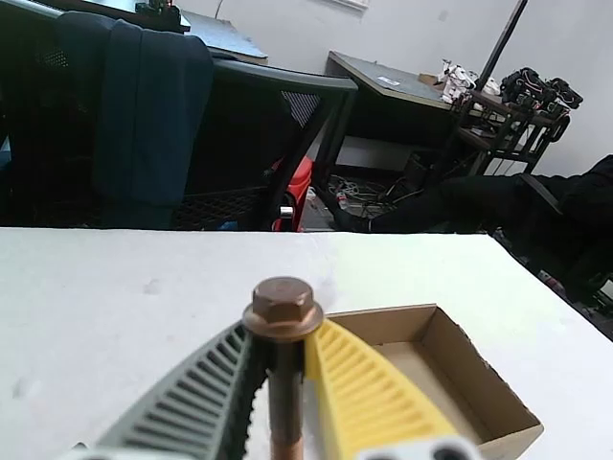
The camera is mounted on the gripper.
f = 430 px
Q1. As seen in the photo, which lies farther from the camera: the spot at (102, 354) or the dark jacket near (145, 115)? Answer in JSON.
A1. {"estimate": "dark jacket near (145, 115)"}

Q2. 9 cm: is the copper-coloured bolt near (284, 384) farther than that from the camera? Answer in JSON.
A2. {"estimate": true}

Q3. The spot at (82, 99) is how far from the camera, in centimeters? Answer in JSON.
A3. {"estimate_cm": 52.0}

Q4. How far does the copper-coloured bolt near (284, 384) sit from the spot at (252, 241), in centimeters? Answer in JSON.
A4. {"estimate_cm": 45.8}

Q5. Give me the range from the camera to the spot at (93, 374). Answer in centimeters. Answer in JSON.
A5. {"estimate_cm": 35.0}

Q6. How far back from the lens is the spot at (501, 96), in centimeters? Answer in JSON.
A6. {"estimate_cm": 188.9}

